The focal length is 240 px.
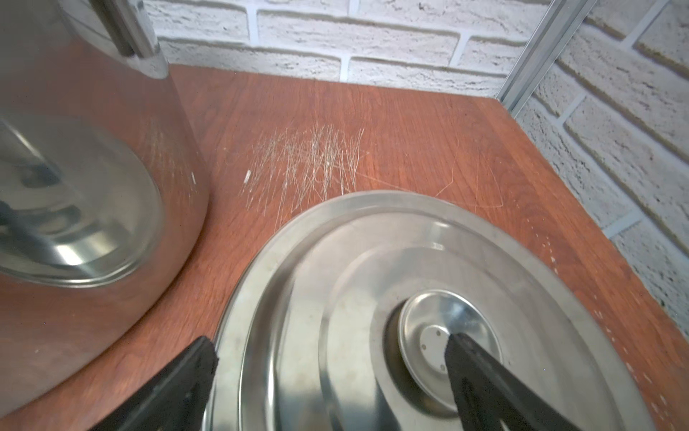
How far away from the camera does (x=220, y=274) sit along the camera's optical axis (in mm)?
164

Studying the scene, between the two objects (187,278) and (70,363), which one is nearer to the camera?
(70,363)

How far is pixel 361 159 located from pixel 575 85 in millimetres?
317

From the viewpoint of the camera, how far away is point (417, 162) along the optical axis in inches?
10.48

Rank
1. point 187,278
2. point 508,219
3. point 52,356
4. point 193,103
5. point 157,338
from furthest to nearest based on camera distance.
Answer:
point 193,103, point 508,219, point 187,278, point 157,338, point 52,356

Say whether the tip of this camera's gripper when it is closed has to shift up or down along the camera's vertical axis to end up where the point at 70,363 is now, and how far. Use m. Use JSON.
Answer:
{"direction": "down", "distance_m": 0.019}

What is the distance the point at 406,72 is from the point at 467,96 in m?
0.105

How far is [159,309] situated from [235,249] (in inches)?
2.15

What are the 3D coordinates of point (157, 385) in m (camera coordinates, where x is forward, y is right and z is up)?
(0.069, -0.051, -0.046)

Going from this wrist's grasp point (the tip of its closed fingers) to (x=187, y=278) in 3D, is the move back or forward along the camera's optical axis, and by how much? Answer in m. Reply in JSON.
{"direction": "forward", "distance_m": 0.066}

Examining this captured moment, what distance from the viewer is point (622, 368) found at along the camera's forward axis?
0.139 metres

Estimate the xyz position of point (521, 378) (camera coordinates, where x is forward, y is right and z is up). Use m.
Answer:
(0.135, 0.105, -0.087)

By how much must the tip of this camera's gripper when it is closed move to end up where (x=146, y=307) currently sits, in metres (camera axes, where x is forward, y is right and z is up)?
(0.047, -0.113, -0.001)

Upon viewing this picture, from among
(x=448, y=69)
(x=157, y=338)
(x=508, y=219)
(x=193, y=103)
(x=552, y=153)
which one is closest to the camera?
(x=157, y=338)

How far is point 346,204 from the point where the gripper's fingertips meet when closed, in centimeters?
11.9

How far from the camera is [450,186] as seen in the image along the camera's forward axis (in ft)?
0.819

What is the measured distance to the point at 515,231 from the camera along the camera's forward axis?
222 mm

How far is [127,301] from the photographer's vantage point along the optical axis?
0.129 m

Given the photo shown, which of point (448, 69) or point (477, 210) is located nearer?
point (477, 210)

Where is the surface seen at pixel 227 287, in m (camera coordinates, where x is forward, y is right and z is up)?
(0.160, -0.072, -0.045)

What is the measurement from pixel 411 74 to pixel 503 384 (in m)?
0.415

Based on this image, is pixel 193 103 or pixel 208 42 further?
pixel 208 42

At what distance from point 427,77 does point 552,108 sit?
7.18 inches

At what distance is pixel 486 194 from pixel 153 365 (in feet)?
0.967

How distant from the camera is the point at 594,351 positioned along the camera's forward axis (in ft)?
0.472

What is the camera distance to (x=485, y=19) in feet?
1.110

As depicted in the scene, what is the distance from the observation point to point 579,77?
31.7 centimetres
